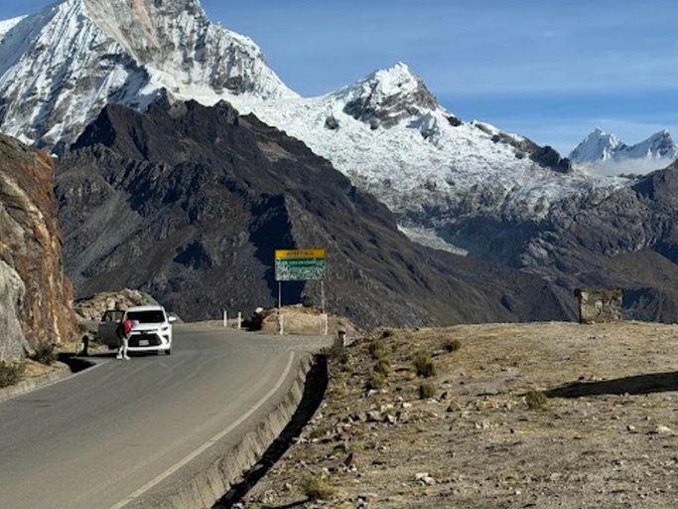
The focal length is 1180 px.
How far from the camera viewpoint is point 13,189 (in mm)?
48912

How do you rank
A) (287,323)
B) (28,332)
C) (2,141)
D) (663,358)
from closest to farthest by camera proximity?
(663,358)
(28,332)
(2,141)
(287,323)

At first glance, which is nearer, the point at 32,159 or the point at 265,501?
the point at 265,501

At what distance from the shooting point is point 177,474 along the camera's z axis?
1548cm

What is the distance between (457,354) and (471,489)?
1861cm

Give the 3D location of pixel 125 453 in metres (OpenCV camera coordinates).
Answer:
(-3.08, 2.88, 17.04)

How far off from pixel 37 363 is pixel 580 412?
19762 mm

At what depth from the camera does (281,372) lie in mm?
33421

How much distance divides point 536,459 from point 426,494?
2083mm

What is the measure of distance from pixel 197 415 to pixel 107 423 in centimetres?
209

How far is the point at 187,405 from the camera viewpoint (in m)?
23.8

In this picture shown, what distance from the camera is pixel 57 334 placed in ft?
166

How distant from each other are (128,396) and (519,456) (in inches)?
499

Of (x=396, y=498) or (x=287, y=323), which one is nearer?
(x=396, y=498)

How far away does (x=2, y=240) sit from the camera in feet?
145

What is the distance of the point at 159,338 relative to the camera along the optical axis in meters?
39.9

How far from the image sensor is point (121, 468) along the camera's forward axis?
1576 centimetres

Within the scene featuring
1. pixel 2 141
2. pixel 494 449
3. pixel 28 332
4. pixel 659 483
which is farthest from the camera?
pixel 2 141

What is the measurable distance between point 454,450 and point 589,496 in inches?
174

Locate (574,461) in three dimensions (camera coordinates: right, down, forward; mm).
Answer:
(2765, 2433, 13931)

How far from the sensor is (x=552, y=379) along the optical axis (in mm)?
24176

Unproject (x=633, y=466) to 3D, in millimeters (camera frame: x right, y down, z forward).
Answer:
(3271, 2352, 13155)

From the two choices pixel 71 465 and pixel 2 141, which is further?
pixel 2 141
